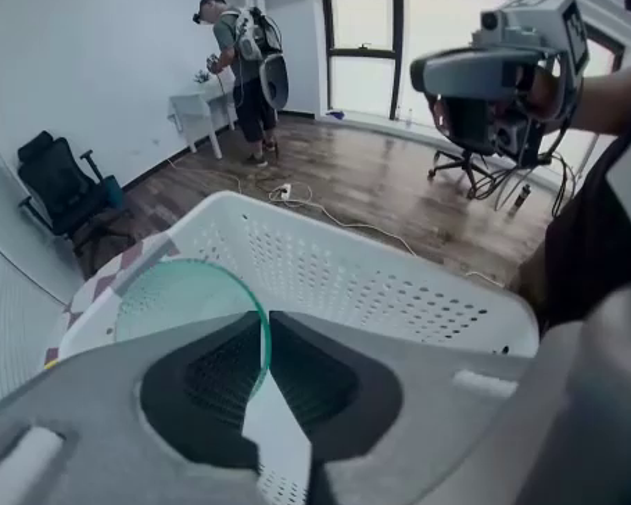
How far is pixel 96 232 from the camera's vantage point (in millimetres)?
1159

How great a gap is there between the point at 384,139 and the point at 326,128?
0.76m

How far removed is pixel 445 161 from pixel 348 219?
1437 millimetres

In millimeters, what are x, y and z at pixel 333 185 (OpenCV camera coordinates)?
(165, -561, 1735)

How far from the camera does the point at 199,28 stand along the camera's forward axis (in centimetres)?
130.2

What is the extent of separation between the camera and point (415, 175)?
6.079 feet

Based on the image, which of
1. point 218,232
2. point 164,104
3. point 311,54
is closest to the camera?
point 218,232

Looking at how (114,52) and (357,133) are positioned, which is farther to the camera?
(357,133)

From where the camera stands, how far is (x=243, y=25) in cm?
89.5

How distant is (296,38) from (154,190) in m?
2.54

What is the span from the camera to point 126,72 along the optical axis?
1.00 metres

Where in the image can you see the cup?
(180, 292)

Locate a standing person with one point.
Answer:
(243,68)

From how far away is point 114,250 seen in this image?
1.20 metres

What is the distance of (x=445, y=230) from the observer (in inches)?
57.46

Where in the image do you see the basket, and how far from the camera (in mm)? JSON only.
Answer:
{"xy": [382, 275], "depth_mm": 223}

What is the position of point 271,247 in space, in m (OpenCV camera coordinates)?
(-0.059, -0.006, 0.280)

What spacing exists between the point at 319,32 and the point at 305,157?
1.67 m

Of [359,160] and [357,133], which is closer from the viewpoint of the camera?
[359,160]

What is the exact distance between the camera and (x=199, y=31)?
1325 mm
